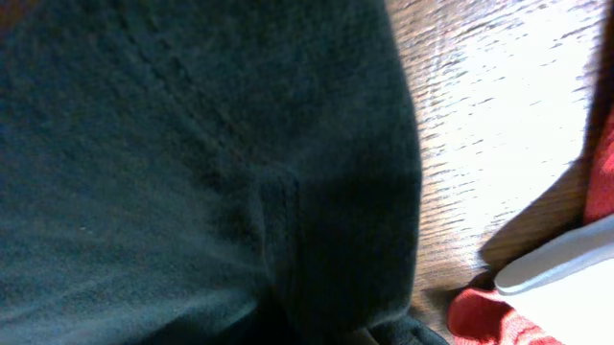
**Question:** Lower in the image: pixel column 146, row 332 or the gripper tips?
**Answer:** pixel column 146, row 332

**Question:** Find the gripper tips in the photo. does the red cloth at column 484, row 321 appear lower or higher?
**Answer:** lower

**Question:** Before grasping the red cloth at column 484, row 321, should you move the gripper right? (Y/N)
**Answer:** Y

